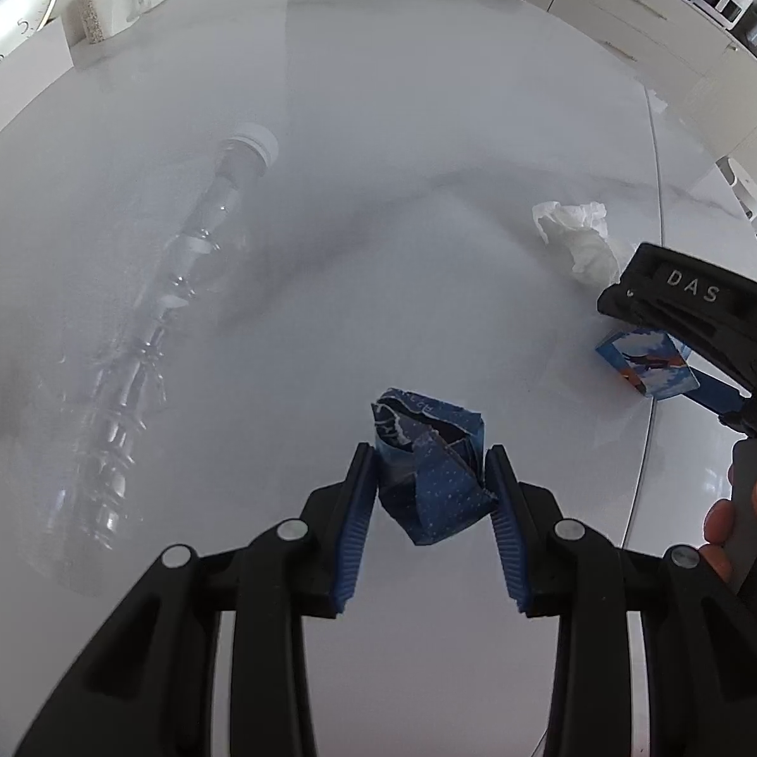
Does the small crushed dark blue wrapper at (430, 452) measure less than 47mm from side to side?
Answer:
yes
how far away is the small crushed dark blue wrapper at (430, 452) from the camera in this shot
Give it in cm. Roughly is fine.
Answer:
Along the camera's viewing axis, the small crushed dark blue wrapper at (430, 452) is 10cm out.
